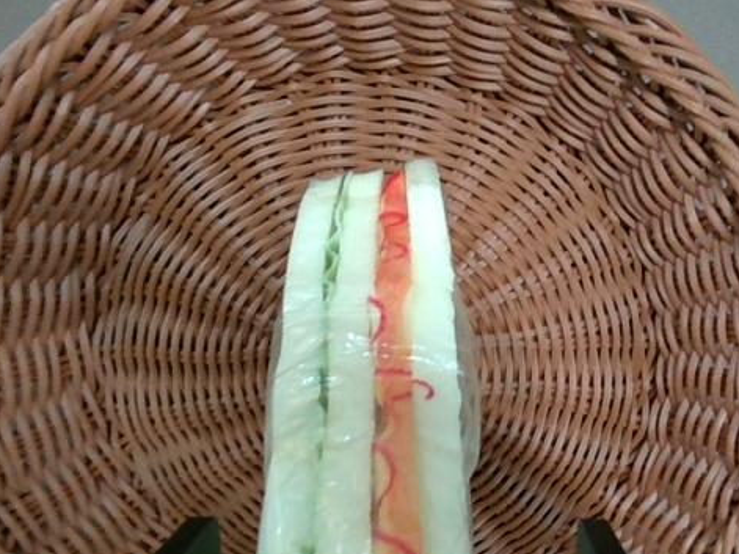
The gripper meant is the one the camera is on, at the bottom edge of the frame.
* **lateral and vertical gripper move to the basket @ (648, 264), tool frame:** 9 centimeters to the right, 7 centimeters up
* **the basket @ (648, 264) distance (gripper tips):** 14 centimeters
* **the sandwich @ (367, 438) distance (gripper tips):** 3 centimeters
